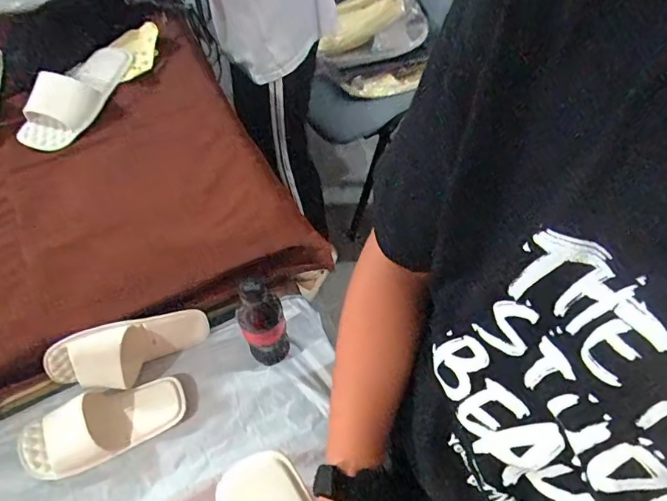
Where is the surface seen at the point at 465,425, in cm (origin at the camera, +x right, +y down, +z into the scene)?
(9.6, 12.7, 35.3)

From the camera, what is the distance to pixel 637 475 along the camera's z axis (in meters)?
0.263

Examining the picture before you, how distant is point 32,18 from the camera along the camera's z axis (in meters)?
1.018

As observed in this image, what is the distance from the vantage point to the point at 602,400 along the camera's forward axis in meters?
0.263

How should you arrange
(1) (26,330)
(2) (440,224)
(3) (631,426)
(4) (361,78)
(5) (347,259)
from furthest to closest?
(5) (347,259) > (4) (361,78) > (1) (26,330) > (2) (440,224) > (3) (631,426)

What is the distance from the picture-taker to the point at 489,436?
340mm

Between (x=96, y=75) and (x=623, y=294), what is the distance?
3.187 ft

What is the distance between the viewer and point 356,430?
1.340 feet

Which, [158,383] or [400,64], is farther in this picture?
[400,64]

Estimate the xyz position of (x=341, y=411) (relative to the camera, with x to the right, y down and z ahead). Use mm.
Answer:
(7, 141, 424)

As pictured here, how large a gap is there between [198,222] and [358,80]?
71.4 centimetres

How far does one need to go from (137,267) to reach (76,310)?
0.354 ft

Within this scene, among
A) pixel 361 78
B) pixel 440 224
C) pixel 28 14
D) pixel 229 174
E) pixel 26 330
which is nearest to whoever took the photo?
pixel 440 224

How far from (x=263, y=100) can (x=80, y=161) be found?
0.730 metres

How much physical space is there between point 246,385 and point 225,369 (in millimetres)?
43

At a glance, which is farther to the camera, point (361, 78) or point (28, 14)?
point (361, 78)

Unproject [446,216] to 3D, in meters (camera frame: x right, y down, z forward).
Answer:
(0.083, -0.025, 0.359)

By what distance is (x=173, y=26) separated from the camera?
1023 millimetres

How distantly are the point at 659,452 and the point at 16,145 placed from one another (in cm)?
99.5

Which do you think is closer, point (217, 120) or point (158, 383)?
point (158, 383)

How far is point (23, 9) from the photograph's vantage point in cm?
97.2

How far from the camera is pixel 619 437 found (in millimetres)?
263

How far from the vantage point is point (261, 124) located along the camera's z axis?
4.935 ft
